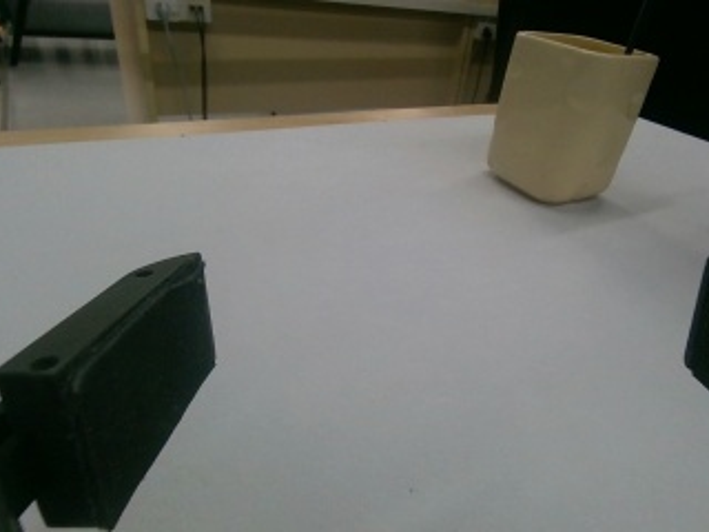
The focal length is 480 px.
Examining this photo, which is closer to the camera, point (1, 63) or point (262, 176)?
point (262, 176)

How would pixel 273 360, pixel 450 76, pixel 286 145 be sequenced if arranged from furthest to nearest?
pixel 450 76 > pixel 286 145 > pixel 273 360

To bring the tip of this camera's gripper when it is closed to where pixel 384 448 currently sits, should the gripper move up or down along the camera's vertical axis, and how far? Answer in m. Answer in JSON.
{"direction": "down", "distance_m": 0.065}

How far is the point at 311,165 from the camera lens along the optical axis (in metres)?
0.387

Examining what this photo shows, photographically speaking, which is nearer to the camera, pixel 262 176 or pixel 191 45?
pixel 262 176

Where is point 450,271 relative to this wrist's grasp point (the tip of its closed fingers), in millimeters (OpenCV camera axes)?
(36, 1, 165)

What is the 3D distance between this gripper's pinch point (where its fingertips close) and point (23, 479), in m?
0.081

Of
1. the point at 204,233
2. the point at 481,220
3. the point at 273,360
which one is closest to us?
the point at 273,360

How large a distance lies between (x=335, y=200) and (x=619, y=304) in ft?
0.629

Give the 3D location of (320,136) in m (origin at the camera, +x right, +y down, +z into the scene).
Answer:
(-0.030, -0.119, 0.446)

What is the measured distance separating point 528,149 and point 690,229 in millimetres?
143

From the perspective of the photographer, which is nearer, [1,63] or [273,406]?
[273,406]

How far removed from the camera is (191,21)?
4.695 ft

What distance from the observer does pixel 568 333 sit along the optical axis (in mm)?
235

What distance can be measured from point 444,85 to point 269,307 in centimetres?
184.6

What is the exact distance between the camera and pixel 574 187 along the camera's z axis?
34.9cm

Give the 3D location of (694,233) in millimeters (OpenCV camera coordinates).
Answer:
(259, -25, 343)

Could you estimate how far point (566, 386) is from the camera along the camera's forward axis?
0.205 metres

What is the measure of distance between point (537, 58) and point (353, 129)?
19.4 cm

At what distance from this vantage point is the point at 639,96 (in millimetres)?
329

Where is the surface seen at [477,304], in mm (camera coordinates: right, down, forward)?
(65, 21, 250)

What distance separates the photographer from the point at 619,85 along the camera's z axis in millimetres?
311

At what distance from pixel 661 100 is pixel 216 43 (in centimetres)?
122.9

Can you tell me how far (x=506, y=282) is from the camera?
26.9cm

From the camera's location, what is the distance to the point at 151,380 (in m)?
0.076

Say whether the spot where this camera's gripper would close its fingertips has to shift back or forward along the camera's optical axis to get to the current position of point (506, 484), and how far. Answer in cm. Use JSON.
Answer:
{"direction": "forward", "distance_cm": 5.5}

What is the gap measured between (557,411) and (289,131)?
1.124ft
